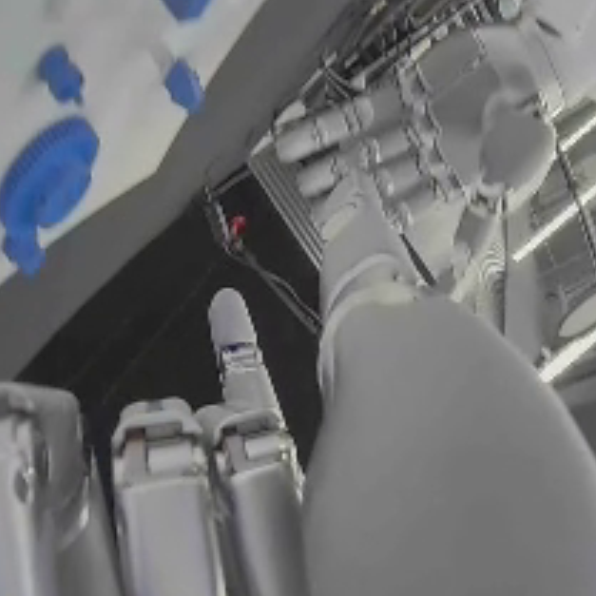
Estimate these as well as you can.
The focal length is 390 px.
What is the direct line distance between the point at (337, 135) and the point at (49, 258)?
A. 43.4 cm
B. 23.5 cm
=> B.
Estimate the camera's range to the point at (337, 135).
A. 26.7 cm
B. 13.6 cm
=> A.
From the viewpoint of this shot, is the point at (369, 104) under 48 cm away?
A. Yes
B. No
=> A.
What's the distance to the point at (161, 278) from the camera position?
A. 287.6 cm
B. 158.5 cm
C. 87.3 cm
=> C.
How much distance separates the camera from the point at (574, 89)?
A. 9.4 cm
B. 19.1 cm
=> B.
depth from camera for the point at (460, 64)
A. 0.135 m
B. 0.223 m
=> B.
